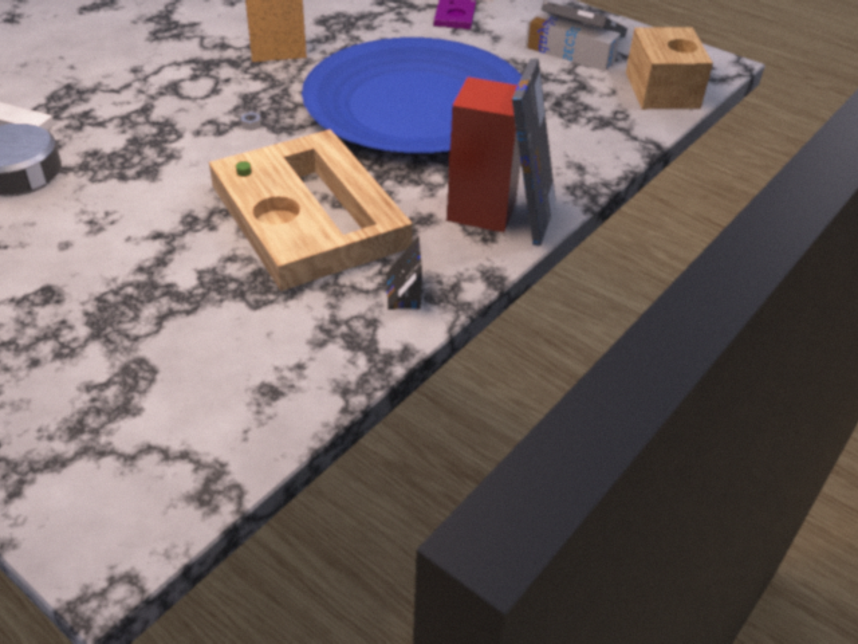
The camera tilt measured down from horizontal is 44°.
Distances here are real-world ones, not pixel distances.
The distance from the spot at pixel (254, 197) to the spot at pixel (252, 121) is 7 inches.
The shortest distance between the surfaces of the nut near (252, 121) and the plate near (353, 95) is 2 inches.
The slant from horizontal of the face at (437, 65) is 18°.
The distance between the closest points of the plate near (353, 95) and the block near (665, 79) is 5 inches.
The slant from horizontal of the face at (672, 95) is 90°.
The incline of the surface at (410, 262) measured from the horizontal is 56°.
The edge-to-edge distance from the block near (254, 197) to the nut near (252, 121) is 3 inches.
